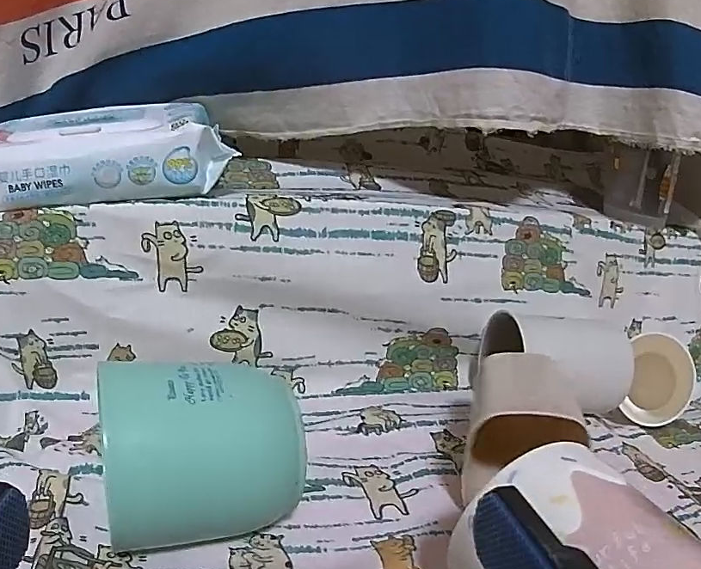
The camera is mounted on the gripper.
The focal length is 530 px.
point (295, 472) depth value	22.3 centimetres
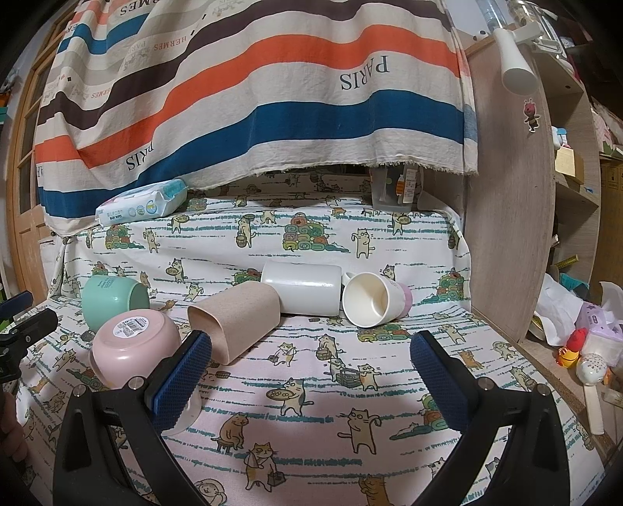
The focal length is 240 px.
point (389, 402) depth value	19.4 centimetres
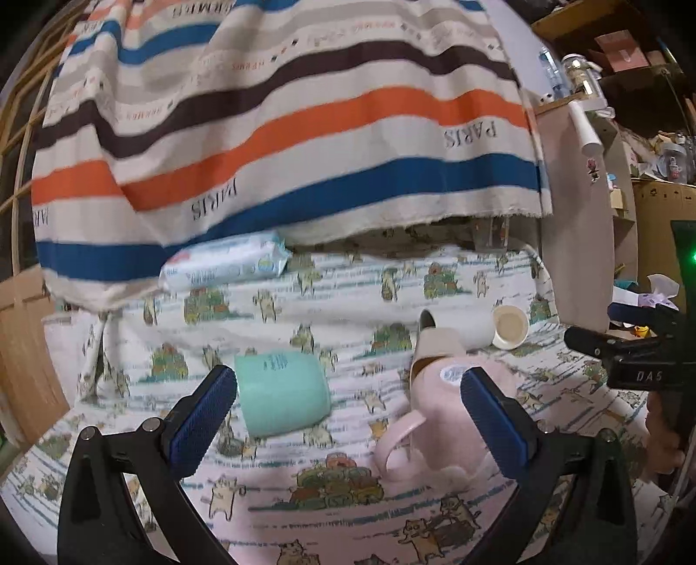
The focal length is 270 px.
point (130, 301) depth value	33.7 centimetres
